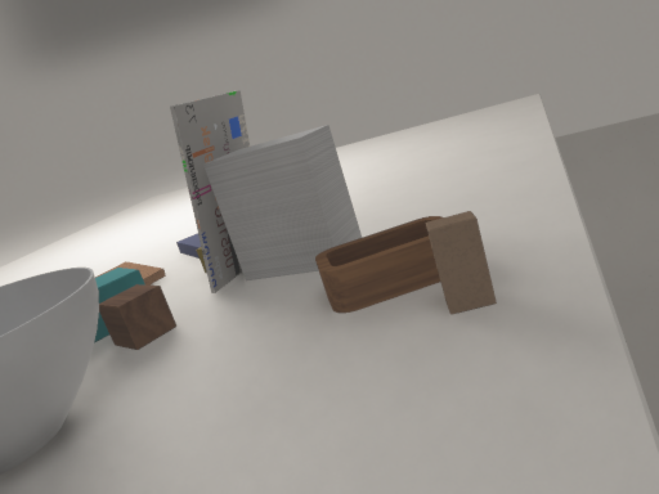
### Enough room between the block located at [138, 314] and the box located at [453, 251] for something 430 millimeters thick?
no

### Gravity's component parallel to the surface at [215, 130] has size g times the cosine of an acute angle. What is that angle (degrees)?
11 deg

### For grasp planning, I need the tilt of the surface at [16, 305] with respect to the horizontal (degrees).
71 deg

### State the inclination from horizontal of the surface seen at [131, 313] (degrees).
90 deg

